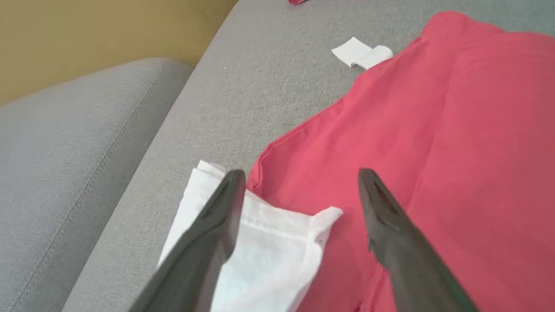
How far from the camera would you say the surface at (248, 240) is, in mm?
151
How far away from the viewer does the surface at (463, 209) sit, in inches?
4.5
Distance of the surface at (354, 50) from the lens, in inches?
9.4
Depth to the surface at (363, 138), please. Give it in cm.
17.4
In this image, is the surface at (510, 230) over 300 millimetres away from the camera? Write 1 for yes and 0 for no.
0
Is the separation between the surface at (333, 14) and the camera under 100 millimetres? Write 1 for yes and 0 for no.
0
